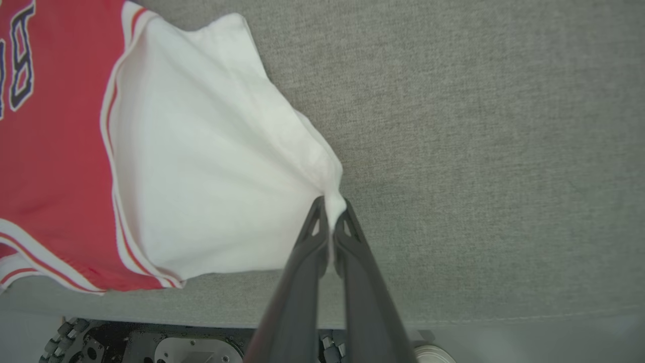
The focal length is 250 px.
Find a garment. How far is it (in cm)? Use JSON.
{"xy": [169, 167], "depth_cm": 13.7}
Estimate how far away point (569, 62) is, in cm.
11.0
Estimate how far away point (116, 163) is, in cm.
14.2
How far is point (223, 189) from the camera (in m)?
0.135
